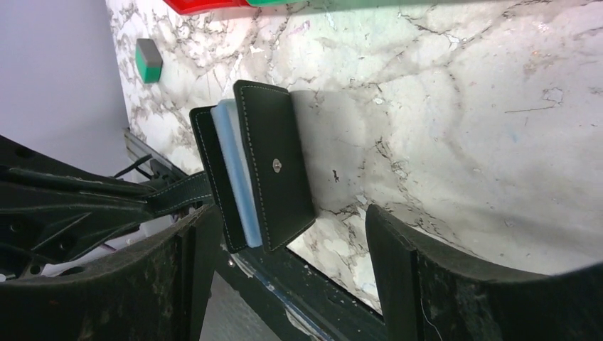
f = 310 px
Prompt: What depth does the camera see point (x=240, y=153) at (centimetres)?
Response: 19 centimetres

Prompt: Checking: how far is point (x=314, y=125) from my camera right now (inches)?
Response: 9 inches

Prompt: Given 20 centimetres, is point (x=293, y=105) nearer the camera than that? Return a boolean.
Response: false

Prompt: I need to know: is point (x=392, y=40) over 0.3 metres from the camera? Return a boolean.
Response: false

